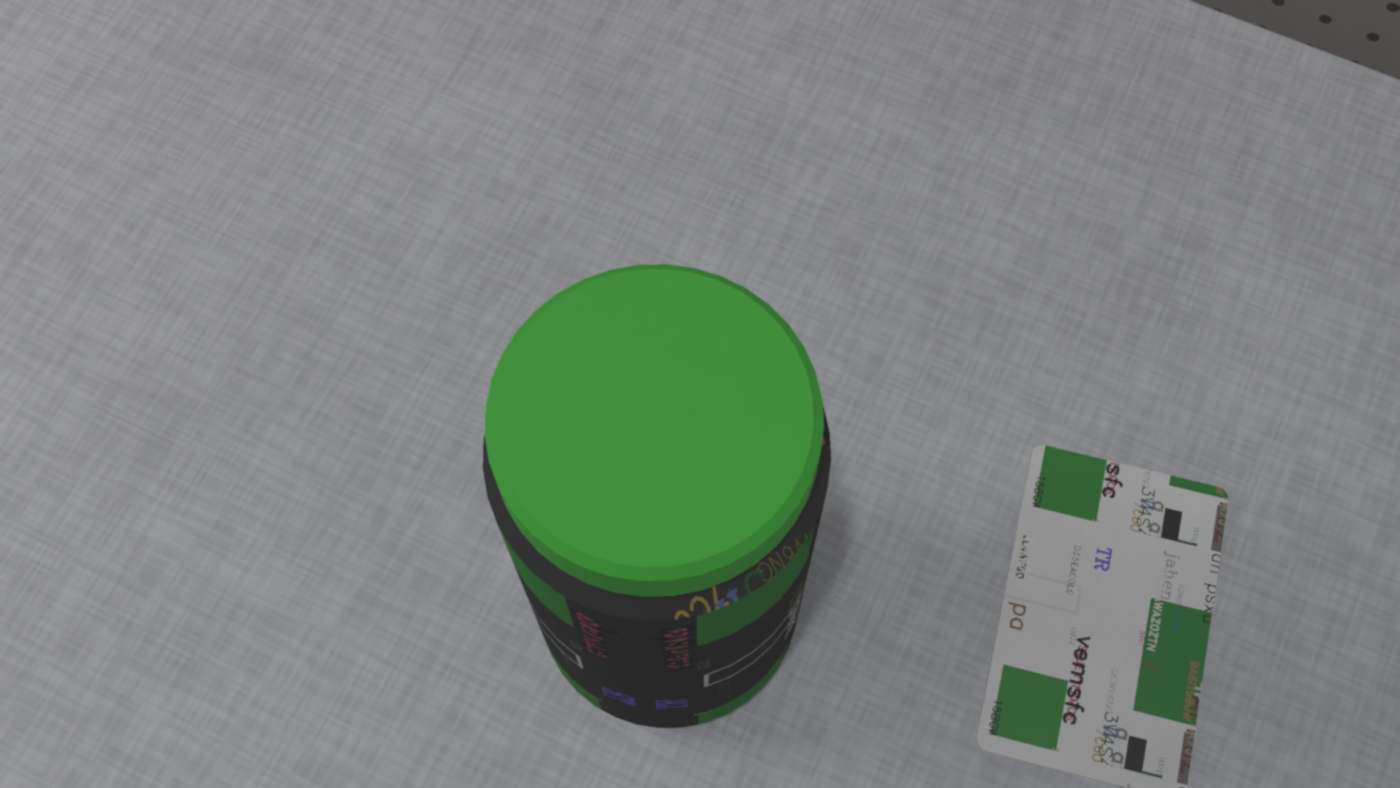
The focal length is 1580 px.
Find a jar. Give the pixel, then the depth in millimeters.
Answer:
(659, 487), 283 millimeters

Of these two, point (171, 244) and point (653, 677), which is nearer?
point (653, 677)

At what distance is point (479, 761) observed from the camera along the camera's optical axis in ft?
1.33

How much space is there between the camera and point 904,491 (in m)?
0.43

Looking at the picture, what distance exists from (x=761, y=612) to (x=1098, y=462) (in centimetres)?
15.3

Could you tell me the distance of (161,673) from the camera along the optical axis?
41.3cm

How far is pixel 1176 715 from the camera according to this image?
40.8 cm

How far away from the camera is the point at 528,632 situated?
1.368 feet

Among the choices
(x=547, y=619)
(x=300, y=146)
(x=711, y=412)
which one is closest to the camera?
(x=711, y=412)

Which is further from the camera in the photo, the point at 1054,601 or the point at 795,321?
the point at 795,321

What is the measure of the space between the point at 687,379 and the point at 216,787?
0.636 feet

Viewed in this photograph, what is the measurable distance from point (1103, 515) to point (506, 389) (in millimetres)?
203

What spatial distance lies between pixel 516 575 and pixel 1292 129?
0.27 m

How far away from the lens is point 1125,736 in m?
0.41

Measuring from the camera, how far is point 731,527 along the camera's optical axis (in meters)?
0.28

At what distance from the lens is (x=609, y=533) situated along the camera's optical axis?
0.918 ft

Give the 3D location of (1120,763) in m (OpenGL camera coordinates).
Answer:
(0.107, -0.094, -0.403)

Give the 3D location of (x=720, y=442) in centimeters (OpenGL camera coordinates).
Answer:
(0.4, -0.9, -28.6)
